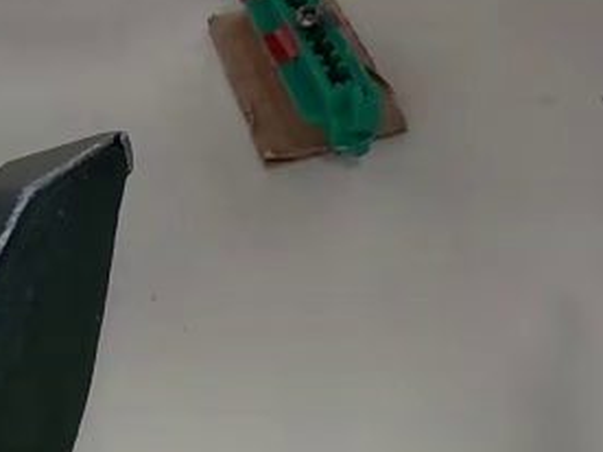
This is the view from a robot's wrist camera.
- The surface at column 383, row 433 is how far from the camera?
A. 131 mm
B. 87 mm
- A.
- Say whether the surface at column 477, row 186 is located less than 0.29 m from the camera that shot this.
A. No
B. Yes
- B.
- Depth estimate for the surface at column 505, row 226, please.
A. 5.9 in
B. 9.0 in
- A.
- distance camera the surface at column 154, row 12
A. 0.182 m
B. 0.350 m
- A.
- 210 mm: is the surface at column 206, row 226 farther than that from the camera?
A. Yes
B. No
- B.
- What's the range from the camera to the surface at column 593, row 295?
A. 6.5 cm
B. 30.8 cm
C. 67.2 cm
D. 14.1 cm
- D.
